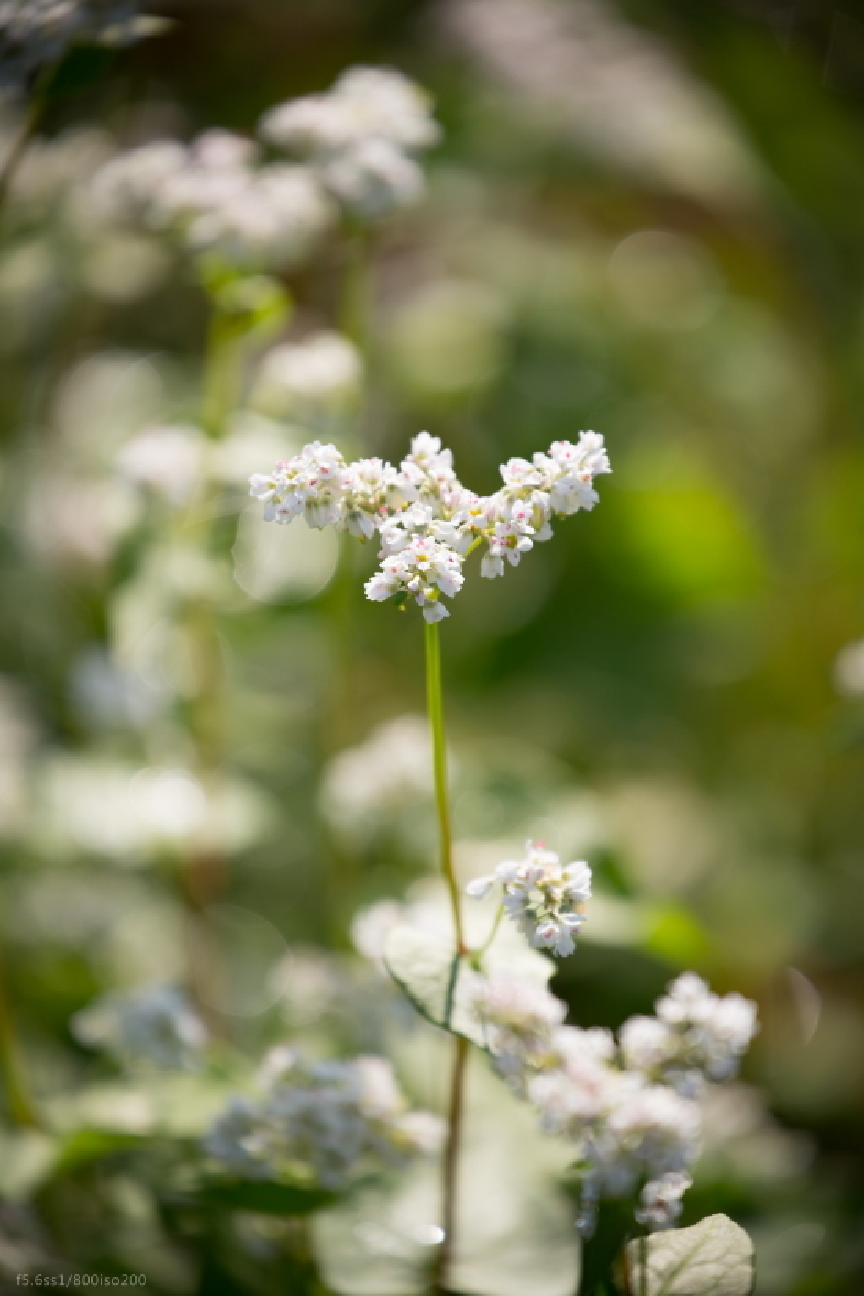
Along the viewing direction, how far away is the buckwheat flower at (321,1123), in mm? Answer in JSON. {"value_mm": 274}
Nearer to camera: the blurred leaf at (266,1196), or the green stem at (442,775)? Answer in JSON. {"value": "green stem"}
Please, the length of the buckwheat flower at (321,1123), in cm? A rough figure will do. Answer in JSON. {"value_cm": 4}
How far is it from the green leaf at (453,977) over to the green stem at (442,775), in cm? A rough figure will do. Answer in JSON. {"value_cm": 3}
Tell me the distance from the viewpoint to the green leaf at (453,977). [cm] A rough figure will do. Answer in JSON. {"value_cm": 25}
